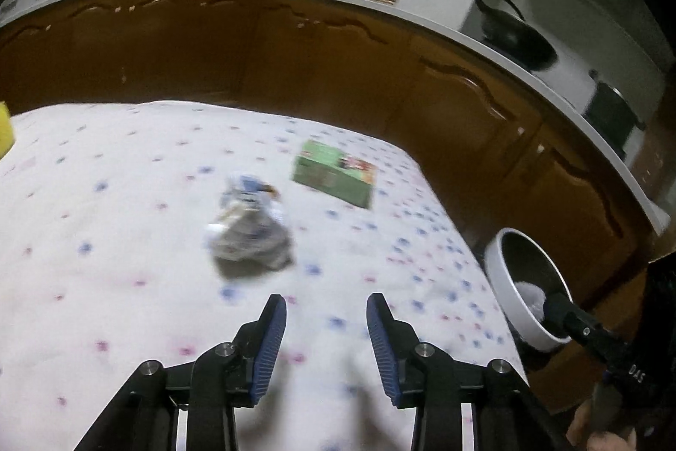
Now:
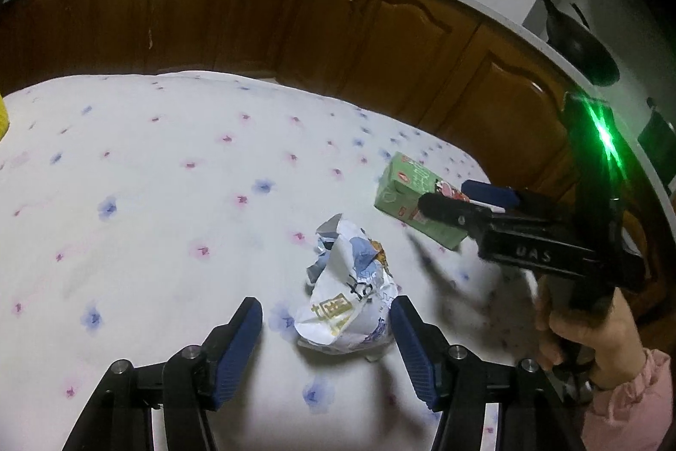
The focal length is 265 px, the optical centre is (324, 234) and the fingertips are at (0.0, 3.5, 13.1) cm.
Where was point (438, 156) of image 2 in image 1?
[356, 146]
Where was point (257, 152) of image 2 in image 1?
[203, 150]
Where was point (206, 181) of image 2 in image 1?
[166, 168]
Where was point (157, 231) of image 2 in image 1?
[133, 197]
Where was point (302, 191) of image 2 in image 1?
[233, 171]
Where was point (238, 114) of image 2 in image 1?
[192, 127]
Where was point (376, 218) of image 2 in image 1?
[289, 186]
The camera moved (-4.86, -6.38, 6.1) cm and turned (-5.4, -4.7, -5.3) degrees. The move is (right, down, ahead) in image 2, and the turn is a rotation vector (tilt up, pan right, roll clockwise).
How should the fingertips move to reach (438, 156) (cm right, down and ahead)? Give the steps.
In image 1: (356, 146)
Lens distortion: too large to triangulate
Depth: about 29.7 cm
Right of the camera: about 14.1 cm
Down from the camera: about -9.6 cm
From the fingertips = (right, down, depth) - fingertips = (14.1, -9.6, 29.7) - (0.0, 3.5, 13.1) = (14.1, -13.1, 16.6) cm
Would the fingertips close on that exact spot? no
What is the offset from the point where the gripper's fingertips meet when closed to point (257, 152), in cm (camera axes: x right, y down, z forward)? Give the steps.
In image 1: (203, 150)
Lens distortion: too large to triangulate
Depth: about 20.1 cm
Right of the camera: about -5.4 cm
Down from the camera: about -6.5 cm
From the fingertips = (right, down, depth) - fingertips = (-5.4, -6.5, 20.1) - (0.0, 3.5, 13.1) = (-5.4, -10.0, 7.0) cm
Would the fingertips close on that exact spot? no
